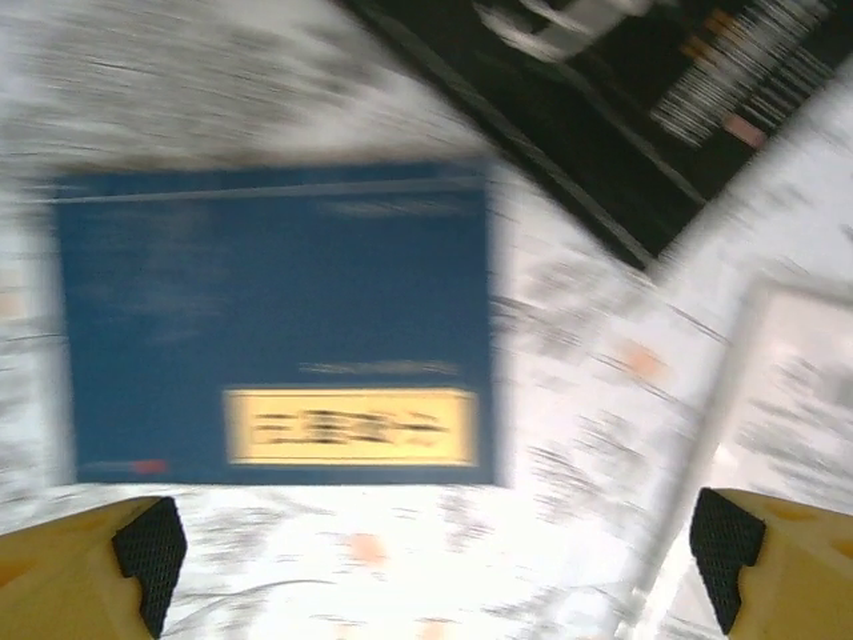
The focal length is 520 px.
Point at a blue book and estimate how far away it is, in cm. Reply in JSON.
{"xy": [280, 326], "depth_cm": 20.4}
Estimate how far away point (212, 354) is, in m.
0.208
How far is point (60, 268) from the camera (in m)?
0.209
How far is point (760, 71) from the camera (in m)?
0.174
